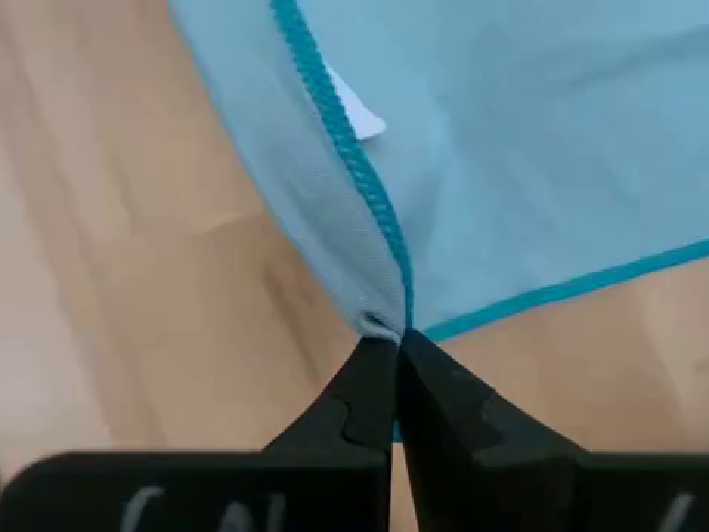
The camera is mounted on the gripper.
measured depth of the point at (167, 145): 23 centimetres
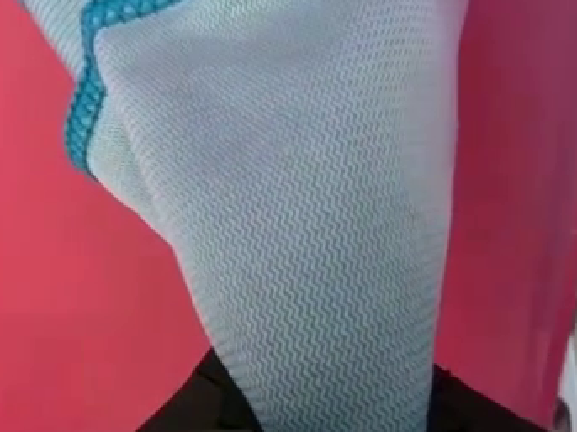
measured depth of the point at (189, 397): 7 centimetres
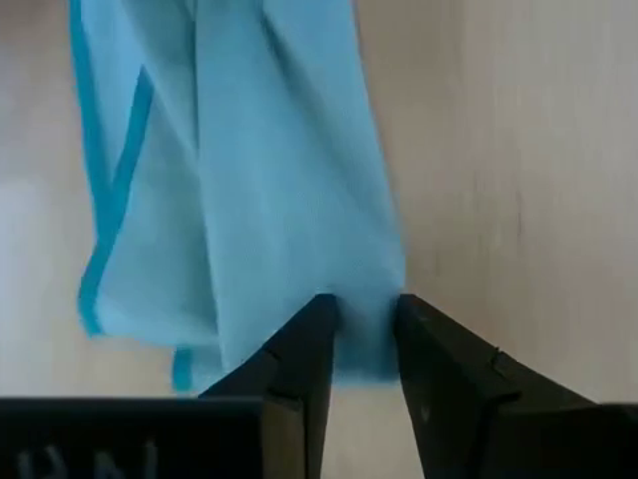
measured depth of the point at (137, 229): 15 centimetres
